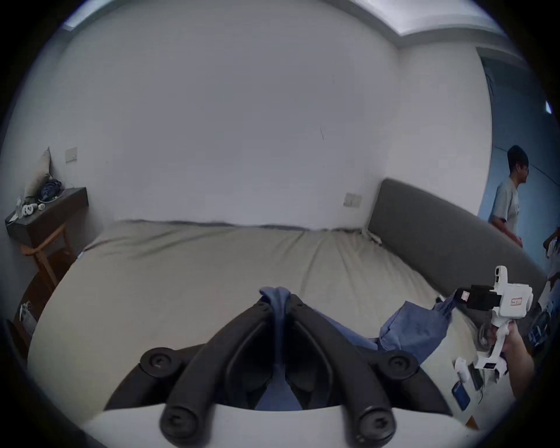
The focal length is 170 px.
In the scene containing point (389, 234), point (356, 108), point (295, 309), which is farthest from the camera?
point (389, 234)

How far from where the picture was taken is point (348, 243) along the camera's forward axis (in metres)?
1.08

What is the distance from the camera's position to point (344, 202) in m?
1.20

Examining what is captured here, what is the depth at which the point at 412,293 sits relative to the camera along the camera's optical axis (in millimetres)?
646

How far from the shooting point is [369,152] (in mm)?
1052

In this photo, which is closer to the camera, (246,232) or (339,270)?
(339,270)

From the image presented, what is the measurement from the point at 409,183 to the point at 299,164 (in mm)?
907

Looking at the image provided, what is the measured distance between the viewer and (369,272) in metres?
0.79

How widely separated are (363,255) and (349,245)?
12.8 cm

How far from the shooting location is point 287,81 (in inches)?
28.46

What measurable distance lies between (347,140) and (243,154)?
2.277ft

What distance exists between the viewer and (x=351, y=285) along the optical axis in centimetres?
68.7

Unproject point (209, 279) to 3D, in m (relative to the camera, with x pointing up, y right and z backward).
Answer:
(-0.212, -0.272, -0.580)

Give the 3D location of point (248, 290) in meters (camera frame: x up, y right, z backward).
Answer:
(-0.244, -0.116, -0.575)

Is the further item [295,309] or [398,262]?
[398,262]

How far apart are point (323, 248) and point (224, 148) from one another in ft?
2.67

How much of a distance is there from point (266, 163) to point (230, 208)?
0.35 metres

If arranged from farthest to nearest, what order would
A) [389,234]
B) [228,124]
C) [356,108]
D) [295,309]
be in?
[389,234]
[356,108]
[228,124]
[295,309]

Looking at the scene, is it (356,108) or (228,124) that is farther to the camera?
(356,108)

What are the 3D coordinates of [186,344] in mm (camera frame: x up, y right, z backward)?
(-329, -257, -326)

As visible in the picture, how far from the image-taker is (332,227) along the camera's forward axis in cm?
127.0

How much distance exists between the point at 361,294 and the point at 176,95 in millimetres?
1373

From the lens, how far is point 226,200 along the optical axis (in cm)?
96.1
